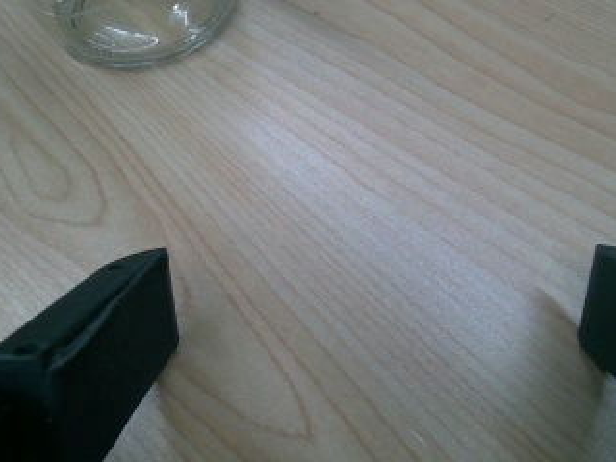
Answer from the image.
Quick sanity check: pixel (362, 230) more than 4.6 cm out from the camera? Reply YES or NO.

YES

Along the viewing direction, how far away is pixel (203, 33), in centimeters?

14.3 cm

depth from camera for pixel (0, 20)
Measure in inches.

6.1 in

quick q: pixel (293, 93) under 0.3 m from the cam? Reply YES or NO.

YES

